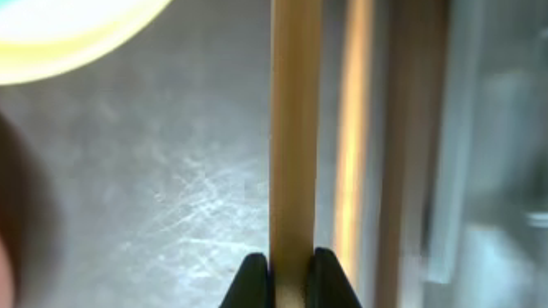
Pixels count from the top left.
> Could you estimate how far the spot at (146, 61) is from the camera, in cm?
19.0
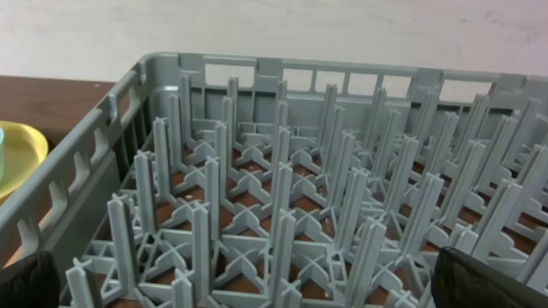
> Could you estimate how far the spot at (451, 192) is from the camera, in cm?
36.0
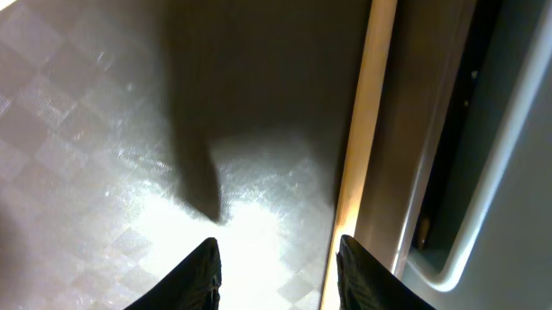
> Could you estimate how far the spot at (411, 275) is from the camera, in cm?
10.2
